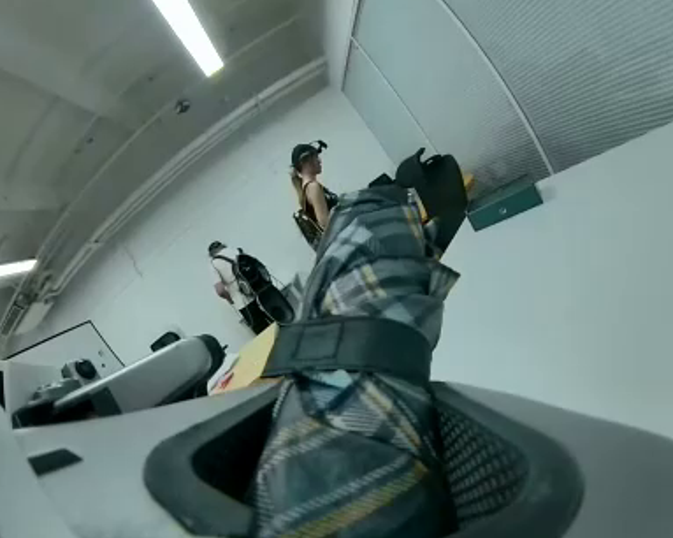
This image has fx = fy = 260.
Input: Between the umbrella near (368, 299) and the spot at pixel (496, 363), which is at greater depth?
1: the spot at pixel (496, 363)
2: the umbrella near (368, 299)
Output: 1
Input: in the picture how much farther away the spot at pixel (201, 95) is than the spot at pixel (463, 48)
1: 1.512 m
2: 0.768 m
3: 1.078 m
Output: 1
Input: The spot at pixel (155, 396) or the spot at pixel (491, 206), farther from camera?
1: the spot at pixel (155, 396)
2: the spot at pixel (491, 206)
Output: 2
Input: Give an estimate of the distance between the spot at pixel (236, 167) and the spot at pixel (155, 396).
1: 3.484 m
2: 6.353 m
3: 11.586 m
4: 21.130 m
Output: 1
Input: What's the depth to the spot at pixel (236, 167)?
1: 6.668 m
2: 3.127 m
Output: 2
